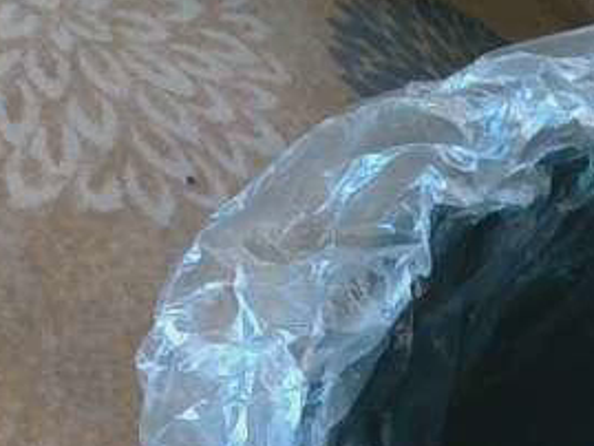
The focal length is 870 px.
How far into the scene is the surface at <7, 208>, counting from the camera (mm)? 561
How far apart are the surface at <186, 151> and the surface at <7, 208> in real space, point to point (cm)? 16.7
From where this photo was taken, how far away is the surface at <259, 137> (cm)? 74.1
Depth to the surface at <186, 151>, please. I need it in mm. 684
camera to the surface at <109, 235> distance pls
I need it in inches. 23.3
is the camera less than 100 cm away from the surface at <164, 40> yes
